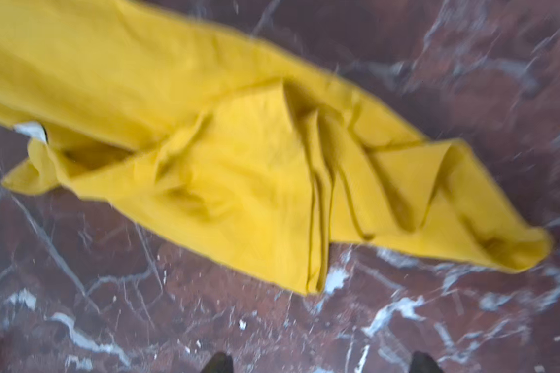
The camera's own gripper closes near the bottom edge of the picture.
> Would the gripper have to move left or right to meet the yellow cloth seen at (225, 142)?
left
